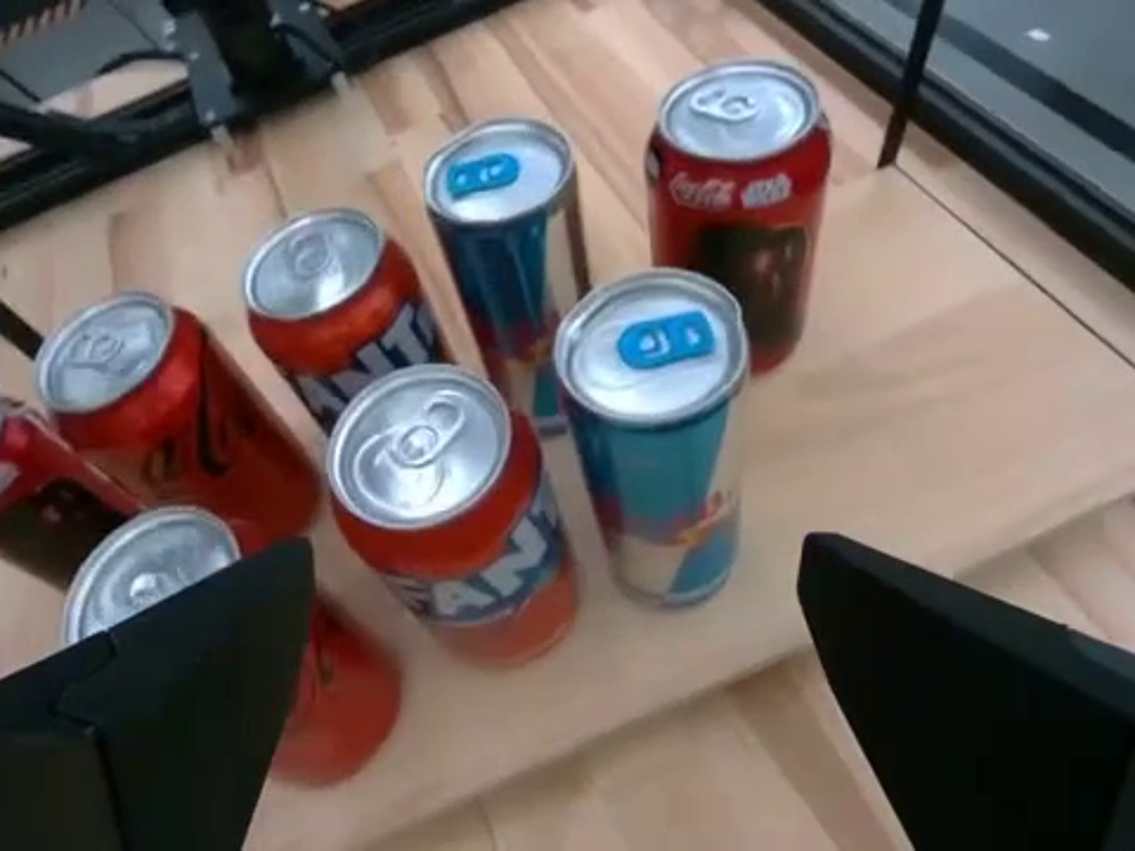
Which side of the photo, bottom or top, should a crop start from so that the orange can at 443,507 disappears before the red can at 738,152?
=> Bottom
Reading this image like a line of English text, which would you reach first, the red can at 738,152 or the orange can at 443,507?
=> The orange can
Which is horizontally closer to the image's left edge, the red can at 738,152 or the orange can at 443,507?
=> The orange can
